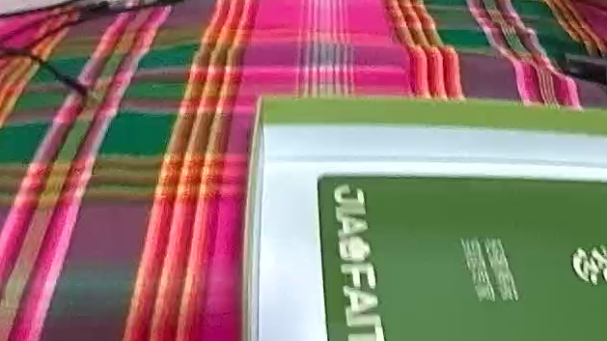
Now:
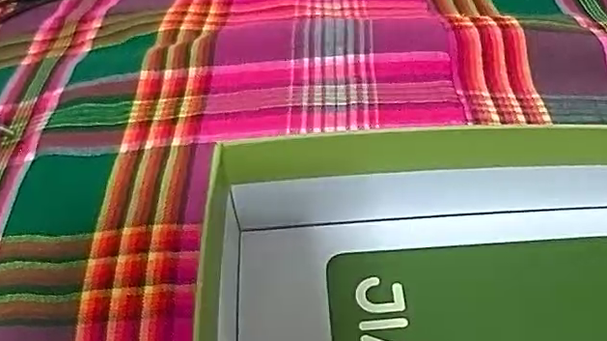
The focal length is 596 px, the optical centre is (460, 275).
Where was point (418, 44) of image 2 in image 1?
[384, 62]
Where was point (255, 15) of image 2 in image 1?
[271, 37]
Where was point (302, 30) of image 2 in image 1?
[304, 49]
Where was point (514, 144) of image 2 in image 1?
[436, 111]
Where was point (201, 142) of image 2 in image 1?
[236, 111]
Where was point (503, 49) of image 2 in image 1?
[442, 68]
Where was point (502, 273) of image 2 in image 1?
[426, 190]
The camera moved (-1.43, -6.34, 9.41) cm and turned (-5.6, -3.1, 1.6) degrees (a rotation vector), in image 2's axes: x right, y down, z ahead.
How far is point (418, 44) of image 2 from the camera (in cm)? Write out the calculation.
In image 1: (384, 62)
Lens distortion: too large to triangulate
Depth by eye: about 22.7 cm
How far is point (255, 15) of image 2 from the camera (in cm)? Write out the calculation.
In image 1: (271, 37)
Lens distortion: too large to triangulate
Depth by eye: about 23.8 cm
